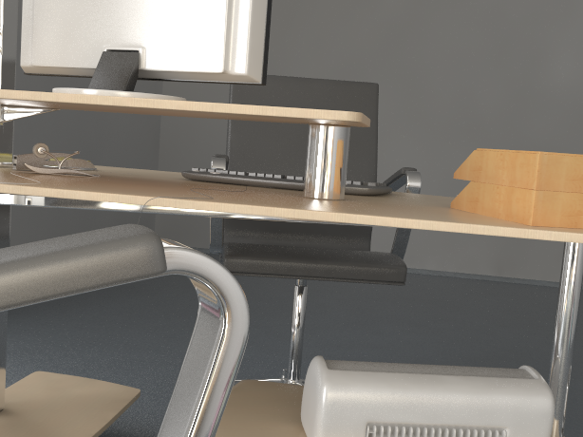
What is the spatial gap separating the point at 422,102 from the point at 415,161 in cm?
40

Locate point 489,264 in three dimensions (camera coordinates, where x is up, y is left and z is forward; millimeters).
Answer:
(-316, -1346, 5811)

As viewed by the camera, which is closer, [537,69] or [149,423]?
[149,423]

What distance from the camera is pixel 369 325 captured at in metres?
4.01

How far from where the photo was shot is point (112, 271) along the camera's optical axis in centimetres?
39

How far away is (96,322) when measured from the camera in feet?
11.8

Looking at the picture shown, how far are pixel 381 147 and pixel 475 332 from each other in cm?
208

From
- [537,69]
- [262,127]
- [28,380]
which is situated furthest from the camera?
[537,69]

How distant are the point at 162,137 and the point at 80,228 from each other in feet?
5.05

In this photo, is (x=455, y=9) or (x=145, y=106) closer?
(x=145, y=106)

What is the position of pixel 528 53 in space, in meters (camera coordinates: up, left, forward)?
(1.08, -1.55, 5.67)

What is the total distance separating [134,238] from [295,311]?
2.13m

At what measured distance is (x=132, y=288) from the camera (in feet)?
14.7

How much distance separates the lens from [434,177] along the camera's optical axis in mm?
5815

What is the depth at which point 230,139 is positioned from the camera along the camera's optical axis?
2.67 meters

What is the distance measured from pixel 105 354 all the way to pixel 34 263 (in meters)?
2.83

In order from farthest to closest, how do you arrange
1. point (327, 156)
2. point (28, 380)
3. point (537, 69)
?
point (537, 69) → point (28, 380) → point (327, 156)

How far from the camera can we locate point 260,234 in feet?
8.82

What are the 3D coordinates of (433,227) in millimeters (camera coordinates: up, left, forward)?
(-14, -217, 1307)

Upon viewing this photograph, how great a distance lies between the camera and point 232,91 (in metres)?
2.72

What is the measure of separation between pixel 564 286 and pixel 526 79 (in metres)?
4.30

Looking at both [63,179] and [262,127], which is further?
[262,127]

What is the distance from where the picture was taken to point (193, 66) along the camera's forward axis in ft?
4.92
